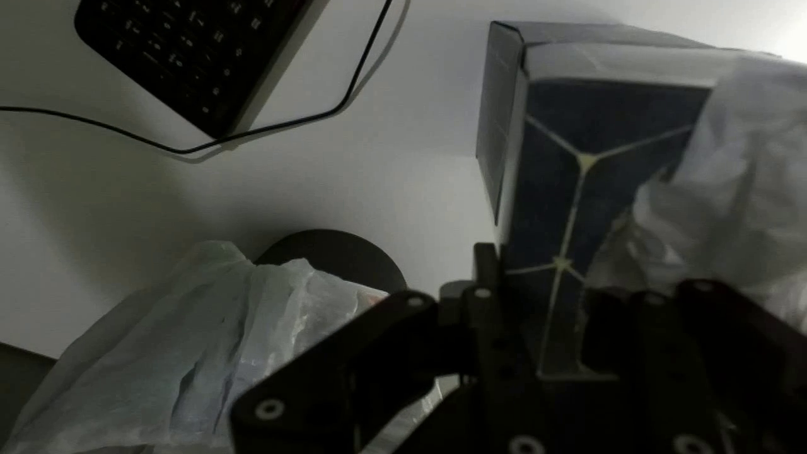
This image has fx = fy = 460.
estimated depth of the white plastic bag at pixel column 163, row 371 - 20.4 centimetres.
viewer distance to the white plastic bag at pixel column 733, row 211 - 11.6 centimetres.
